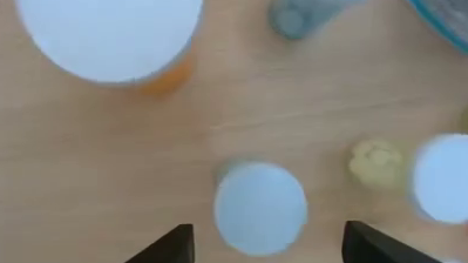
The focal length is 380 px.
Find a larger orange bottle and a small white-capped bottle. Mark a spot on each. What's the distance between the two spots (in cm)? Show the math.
Larger orange bottle: pixel (109, 14), depth ≈ 9.4 cm
Small white-capped bottle: pixel (260, 207), depth ≈ 10.7 cm
Offset in the image plane ≈ 6.2 cm
Depth offset = 10.7 − 9.4 = 1.3 cm
Distance = √(offset in the image plane² + depth offset²) = √(6.2² + 1.3²) = 6.3 cm
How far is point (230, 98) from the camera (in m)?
0.164
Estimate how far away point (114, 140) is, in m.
0.164
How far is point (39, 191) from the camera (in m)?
0.165
